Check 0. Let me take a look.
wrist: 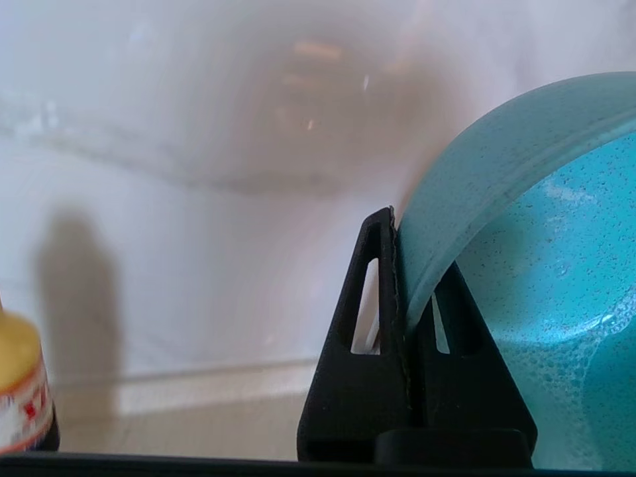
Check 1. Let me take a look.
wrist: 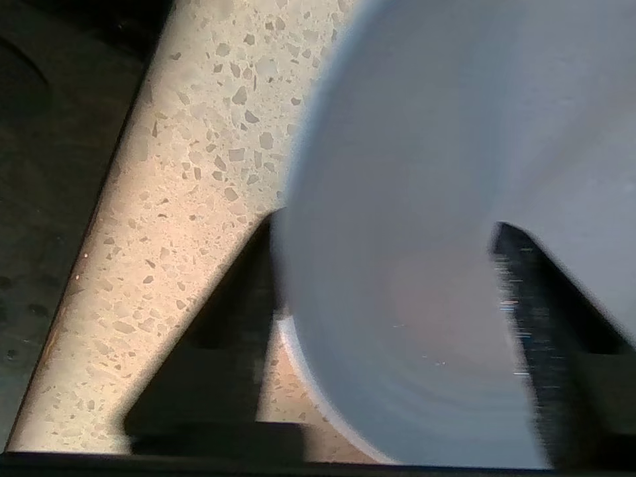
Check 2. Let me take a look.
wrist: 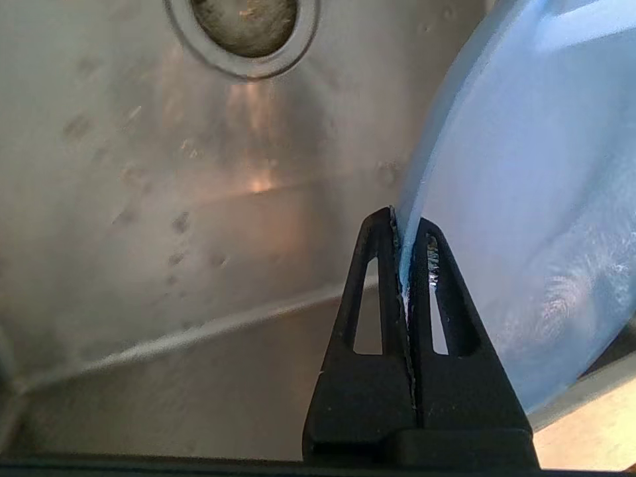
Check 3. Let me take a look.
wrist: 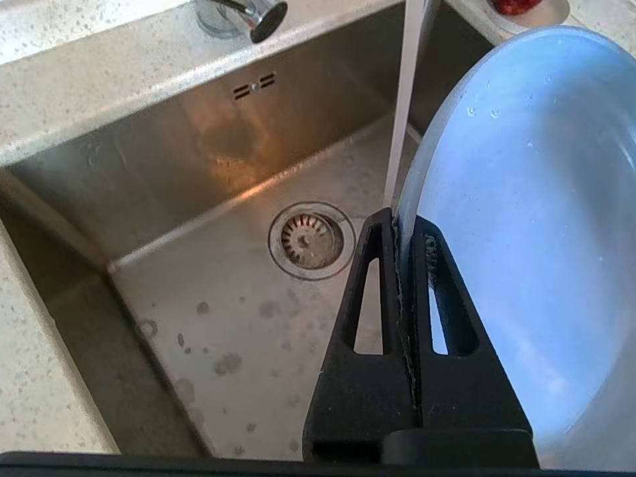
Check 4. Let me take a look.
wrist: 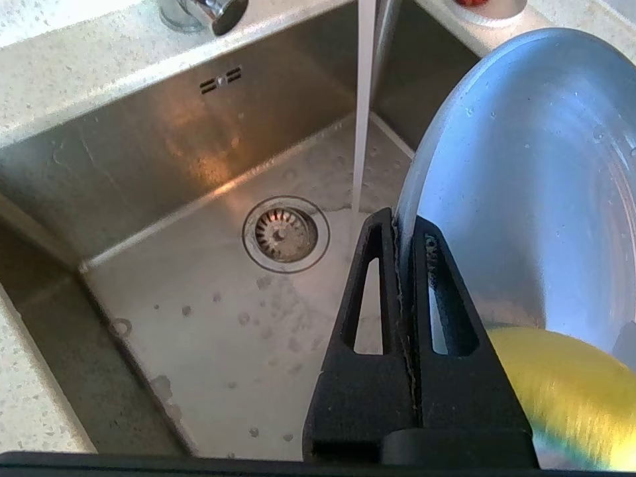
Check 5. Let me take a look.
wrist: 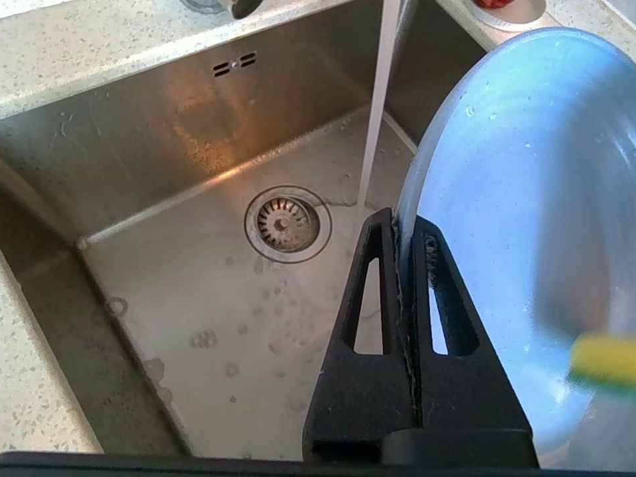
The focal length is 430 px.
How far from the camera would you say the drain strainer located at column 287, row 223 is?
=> 612 mm
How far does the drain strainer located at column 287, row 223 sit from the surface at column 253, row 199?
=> 61 mm
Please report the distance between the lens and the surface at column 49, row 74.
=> 404 mm
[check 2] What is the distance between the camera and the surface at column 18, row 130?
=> 325 mm
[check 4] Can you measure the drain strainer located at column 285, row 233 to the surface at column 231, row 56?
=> 239 mm
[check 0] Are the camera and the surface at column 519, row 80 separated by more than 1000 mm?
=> no
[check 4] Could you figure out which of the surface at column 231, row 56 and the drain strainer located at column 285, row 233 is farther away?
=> the drain strainer located at column 285, row 233
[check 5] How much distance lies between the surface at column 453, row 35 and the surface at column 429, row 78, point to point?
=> 72 mm
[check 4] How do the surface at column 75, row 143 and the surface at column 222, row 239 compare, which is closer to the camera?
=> the surface at column 75, row 143
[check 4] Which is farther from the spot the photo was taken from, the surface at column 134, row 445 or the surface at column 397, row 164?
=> the surface at column 397, row 164
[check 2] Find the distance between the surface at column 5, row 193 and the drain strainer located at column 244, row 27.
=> 219 mm
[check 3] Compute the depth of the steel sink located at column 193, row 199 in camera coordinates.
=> 576 mm
